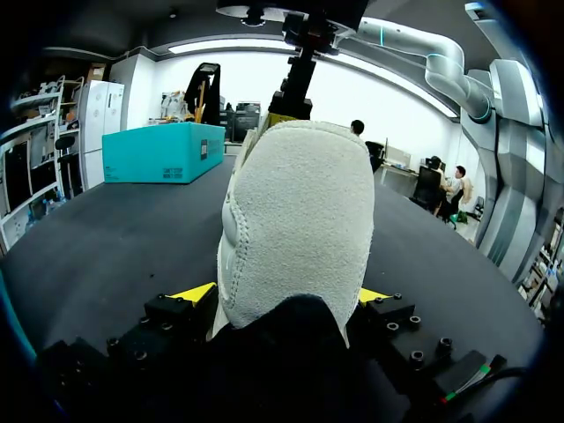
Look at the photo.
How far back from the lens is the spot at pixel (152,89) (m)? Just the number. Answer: 2.313
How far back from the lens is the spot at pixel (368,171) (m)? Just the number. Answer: 0.079
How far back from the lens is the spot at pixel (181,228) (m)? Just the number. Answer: 0.212
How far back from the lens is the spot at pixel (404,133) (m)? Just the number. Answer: 2.902
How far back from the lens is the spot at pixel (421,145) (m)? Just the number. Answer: 3.002
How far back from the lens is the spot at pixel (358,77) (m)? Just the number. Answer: 2.462
